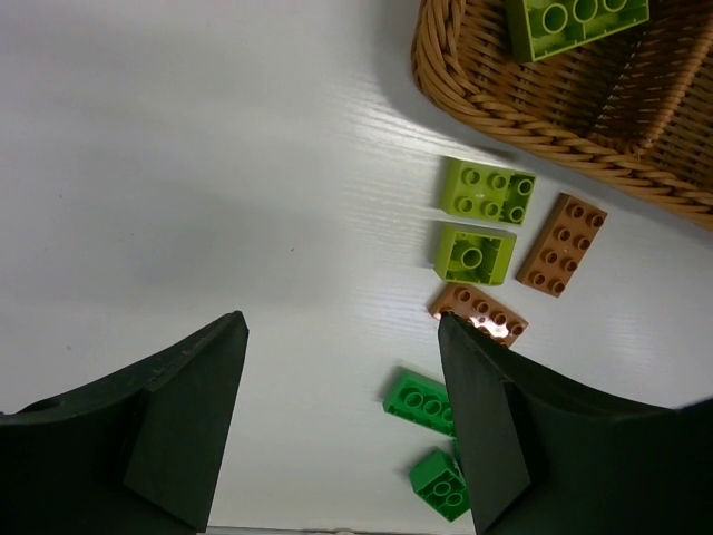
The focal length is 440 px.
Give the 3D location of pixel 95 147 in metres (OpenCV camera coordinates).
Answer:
(-0.142, -0.064, 0.231)

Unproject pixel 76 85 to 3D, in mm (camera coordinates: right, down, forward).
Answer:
(-145, -93, 220)

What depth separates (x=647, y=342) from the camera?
1.071 feet

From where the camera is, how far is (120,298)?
0.855ft

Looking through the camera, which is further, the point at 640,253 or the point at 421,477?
the point at 421,477

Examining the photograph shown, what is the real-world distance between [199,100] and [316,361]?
0.17 meters

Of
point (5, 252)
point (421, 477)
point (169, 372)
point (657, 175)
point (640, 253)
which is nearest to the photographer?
point (169, 372)

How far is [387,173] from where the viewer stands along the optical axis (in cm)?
25.7

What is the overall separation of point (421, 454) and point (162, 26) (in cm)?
32.4

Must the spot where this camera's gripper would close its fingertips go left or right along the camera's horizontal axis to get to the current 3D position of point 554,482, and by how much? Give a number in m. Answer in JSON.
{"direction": "right", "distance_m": 0.036}

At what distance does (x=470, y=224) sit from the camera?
0.27 metres

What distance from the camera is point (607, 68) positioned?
0.814ft

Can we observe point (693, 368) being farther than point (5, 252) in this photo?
Yes

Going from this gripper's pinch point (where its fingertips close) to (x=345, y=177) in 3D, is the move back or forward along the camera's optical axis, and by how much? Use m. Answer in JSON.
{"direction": "forward", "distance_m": 0.105}

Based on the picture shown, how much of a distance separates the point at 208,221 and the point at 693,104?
298 mm

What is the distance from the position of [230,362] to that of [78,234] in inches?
6.71

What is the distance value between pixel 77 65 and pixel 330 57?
12.7 cm

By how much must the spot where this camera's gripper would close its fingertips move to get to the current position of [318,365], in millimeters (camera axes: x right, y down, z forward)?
(-22, 47, 145)

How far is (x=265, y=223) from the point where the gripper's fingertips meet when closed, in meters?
0.13

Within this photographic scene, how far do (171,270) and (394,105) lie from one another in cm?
16.2

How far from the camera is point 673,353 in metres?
0.33

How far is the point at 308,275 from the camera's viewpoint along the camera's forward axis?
0.27 m

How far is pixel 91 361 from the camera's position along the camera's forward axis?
272 mm

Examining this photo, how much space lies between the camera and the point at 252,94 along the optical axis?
0.23 m

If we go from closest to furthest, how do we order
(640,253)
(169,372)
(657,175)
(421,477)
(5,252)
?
(169,372), (657,175), (5,252), (640,253), (421,477)

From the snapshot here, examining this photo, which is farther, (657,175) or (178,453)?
(657,175)

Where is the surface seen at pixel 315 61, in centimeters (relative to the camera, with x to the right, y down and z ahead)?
(-2.4, -11.0, 23.2)
